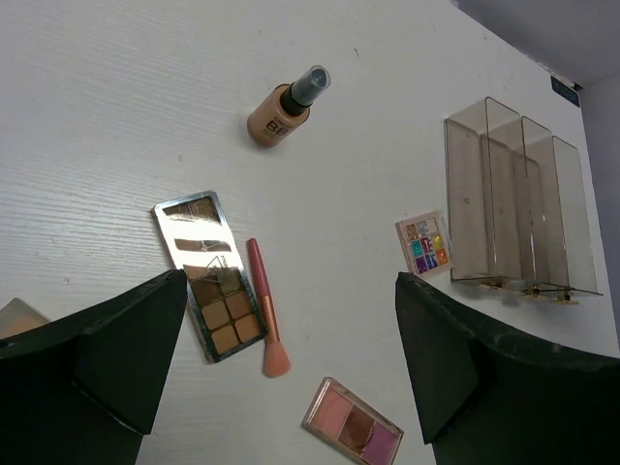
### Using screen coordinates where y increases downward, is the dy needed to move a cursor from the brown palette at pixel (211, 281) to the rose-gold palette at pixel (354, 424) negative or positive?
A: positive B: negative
A

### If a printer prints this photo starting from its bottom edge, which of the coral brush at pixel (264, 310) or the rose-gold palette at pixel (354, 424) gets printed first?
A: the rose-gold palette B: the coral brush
A

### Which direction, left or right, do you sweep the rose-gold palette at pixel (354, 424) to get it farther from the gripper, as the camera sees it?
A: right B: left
A

